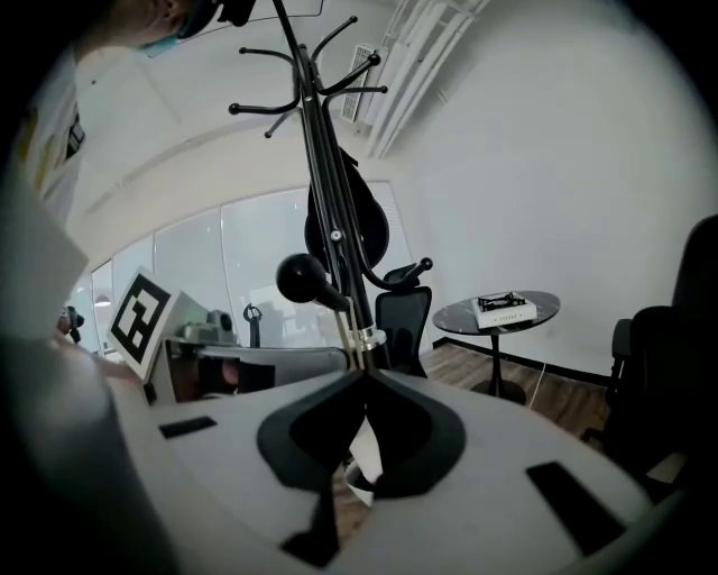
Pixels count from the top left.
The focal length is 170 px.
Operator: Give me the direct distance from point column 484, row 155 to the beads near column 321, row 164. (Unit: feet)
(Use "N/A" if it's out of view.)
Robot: N/A
